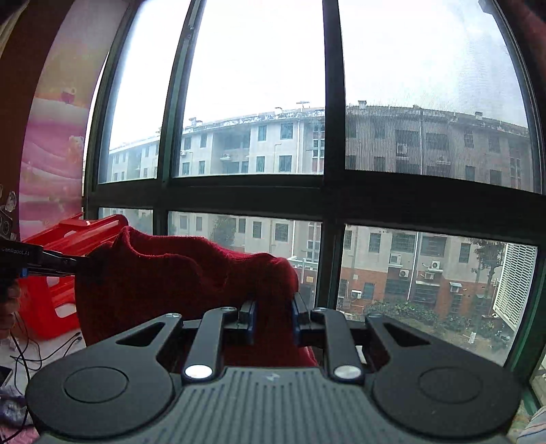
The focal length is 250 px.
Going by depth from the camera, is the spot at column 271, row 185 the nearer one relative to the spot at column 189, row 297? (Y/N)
N

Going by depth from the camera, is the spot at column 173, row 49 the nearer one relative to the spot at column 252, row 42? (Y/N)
N

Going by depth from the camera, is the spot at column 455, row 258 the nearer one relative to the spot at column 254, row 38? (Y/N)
Y

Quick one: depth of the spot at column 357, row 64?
Somewhere near 0.497 metres.

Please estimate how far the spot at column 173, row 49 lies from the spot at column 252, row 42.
I'd say 0.415 metres.

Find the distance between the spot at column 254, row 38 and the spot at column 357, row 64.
Approximately 0.379 metres.

